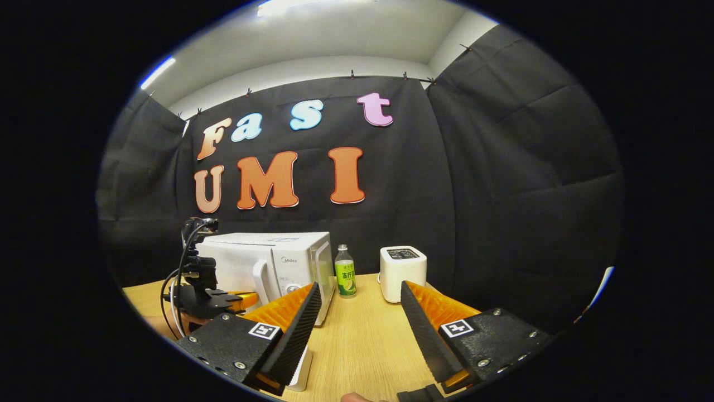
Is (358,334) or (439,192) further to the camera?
(439,192)

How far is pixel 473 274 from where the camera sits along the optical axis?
635mm

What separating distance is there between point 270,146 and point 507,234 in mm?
1196

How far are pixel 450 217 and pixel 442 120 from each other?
2.090 ft

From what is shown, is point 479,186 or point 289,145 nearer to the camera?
point 479,186

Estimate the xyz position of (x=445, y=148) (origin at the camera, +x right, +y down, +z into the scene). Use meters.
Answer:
(0.484, -0.364, 0.855)

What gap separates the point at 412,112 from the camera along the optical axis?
2.792 ft

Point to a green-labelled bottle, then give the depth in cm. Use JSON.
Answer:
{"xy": [345, 271], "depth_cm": 50.8}

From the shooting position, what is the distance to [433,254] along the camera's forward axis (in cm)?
79.3

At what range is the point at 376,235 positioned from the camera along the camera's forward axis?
31.62 inches

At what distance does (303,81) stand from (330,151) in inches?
26.56

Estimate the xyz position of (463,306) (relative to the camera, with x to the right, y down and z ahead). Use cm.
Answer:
(7.3, 7.9, 8.8)

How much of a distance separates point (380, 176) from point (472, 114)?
61.2cm

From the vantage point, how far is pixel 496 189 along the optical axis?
1.843ft

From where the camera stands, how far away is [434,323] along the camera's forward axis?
8.0 centimetres

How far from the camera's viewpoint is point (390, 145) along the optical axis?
2.711ft

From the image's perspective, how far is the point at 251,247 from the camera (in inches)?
13.09

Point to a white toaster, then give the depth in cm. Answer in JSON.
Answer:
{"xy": [403, 273], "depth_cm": 42.3}

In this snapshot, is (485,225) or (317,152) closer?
(485,225)
